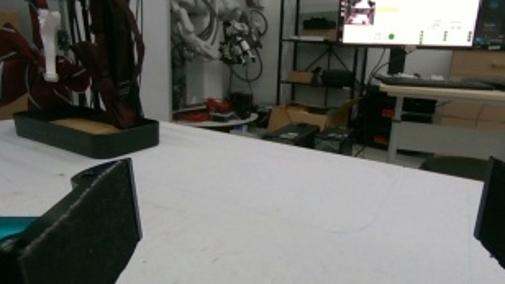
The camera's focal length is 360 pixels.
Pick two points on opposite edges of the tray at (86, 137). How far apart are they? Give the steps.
Real size ≈ 20.1 cm
Opposite edges: (13, 118), (156, 144)
Size in pixels = sqrt((156 - 13)^2 + (144 - 118)^2) = 145 px
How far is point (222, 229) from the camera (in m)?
0.271
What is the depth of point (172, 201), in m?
0.313
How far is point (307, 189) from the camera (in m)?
0.351
